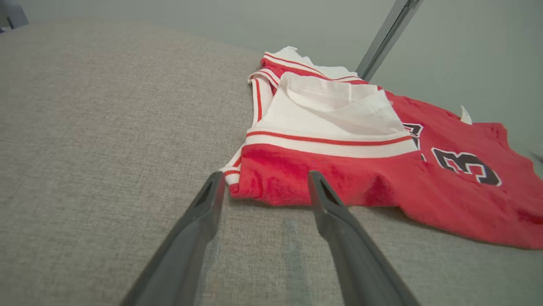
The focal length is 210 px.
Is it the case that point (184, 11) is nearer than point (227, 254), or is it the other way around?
point (227, 254)

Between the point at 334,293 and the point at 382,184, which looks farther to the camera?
the point at 382,184

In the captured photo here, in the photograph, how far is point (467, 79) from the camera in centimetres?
65.4

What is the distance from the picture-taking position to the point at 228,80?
0.232 meters

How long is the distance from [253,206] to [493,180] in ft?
0.902

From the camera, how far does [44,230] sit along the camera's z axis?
3.96 inches

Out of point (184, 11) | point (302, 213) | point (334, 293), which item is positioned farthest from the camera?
point (184, 11)

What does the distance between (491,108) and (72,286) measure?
44.46 inches

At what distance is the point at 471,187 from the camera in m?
0.184

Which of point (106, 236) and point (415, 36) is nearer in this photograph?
point (106, 236)

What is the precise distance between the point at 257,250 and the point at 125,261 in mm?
68

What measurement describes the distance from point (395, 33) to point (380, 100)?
54.0 centimetres

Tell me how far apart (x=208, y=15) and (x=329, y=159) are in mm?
579

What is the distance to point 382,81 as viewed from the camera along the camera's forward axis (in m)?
0.677

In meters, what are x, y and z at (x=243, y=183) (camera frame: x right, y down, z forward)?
(-0.018, 0.013, 0.132)

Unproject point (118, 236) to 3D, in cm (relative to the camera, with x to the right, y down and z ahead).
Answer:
(-8.1, 3.9, 10.7)

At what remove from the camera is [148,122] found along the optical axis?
161 mm

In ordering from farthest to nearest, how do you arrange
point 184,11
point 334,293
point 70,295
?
point 184,11 → point 334,293 → point 70,295

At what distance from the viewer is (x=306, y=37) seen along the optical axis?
0.577 meters

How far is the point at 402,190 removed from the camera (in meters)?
0.154

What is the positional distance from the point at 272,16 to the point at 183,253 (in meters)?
0.628

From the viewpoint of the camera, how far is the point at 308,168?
5.79 inches

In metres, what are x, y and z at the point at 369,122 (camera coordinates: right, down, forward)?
(0.089, -0.036, 0.189)
